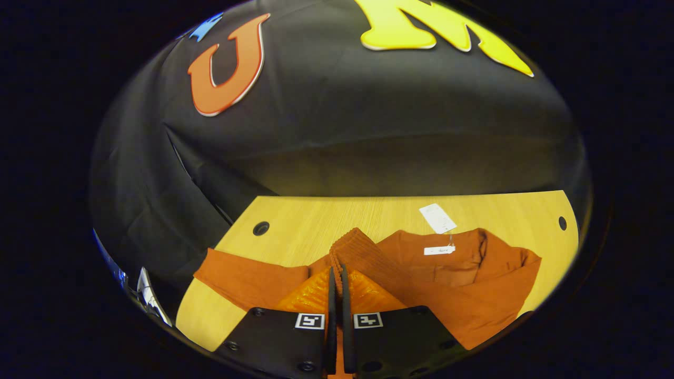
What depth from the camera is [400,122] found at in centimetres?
24.3

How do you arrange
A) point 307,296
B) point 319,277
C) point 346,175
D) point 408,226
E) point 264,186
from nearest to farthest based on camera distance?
point 307,296 → point 319,277 → point 408,226 → point 346,175 → point 264,186

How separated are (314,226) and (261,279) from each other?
0.176 metres

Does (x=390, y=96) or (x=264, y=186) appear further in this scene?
(x=264, y=186)

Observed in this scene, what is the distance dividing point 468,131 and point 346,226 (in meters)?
0.322

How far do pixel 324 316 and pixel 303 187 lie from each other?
38.8cm

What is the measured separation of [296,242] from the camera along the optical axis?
13.32 inches

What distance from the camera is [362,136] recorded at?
281mm

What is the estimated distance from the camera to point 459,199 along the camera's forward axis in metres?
0.312

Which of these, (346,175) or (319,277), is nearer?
(319,277)

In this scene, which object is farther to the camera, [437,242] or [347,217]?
[347,217]

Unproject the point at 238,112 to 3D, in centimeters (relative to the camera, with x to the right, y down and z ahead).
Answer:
(-21.6, -20.0, 27.9)

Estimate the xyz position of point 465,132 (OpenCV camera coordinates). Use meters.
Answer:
(0.223, -0.121, 0.214)

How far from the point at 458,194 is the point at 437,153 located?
0.141 meters

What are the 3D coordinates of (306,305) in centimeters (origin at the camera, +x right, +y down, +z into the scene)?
(-1.8, 7.2, 7.5)

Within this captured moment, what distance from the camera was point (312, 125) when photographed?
0.933 feet

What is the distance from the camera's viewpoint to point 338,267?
0.129m

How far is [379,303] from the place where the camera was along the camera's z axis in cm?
7.6

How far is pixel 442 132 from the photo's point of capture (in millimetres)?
232

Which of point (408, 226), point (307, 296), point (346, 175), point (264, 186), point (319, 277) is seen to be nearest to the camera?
point (307, 296)

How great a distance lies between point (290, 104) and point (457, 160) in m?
0.337

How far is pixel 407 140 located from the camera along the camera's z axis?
0.263 meters

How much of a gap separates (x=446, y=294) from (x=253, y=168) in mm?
504
